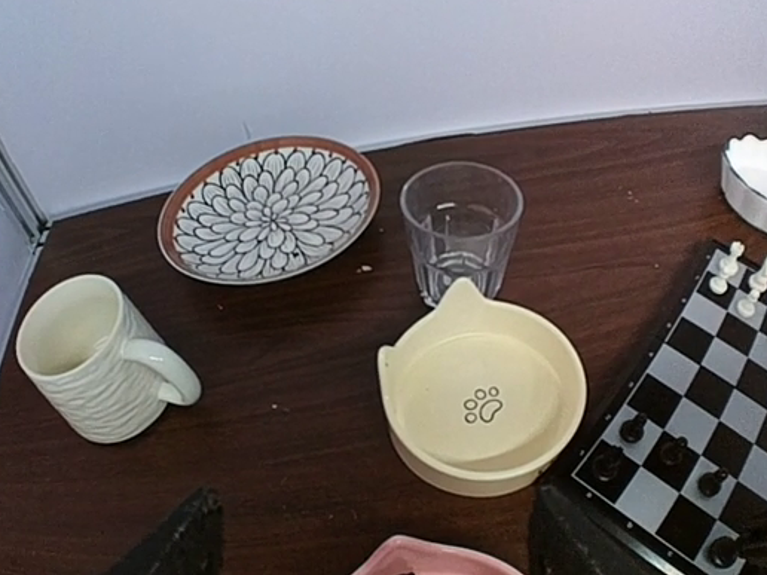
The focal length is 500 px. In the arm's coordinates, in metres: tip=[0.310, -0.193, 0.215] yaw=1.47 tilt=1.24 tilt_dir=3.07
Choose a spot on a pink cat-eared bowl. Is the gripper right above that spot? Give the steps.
Pink cat-eared bowl: at (442, 568)
Going straight down, the gripper lands: below the picture
Error right in the picture ≈ 0.022 m
Error up in the picture ≈ 0.022 m
Picture right, in the arm's axes = (cos(yaw), sin(yaw)) = (cos(1.47), sin(1.47)) = (0.101, 0.995)
Picture up, in the arm's axes = (-sin(yaw), cos(yaw)) = (-0.995, 0.101)
Move = error right * picture right + error up * picture up = 0.022 * (0.101, 0.995) + 0.022 * (-0.995, 0.101) = (-0.020, 0.024) m
Target = tip + move = (0.310, -0.193) + (-0.020, 0.024) = (0.290, -0.169) m
Length of the move = sqrt((-0.020)^2 + 0.024^2) = 0.031 m
Lined up (within 0.02 m)? 0.031 >= 0.02, so no
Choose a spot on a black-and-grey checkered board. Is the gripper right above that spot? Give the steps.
Black-and-grey checkered board: at (730, 387)
Going straight down, the gripper lands: below the picture
Error right in the picture ≈ 0.237 m
Error up in the picture ≈ 0.114 m
Picture right, in the arm's axes = (cos(yaw), sin(yaw)) = (cos(1.47), sin(1.47)) = (0.101, 0.995)
Picture up, in the arm's axes = (-sin(yaw), cos(yaw)) = (-0.995, 0.101)
Move = error right * picture right + error up * picture up = 0.237 * (0.101, 0.995) + 0.114 * (-0.995, 0.101) = (-0.089, 0.247) m
Target = tip + move = (0.310, -0.193) + (-0.089, 0.247) = (0.221, 0.054) m
Length of the move = sqrt((-0.089)^2 + 0.247^2) = 0.263 m
Lined up (within 0.02 m)? 0.263 >= 0.02, so no
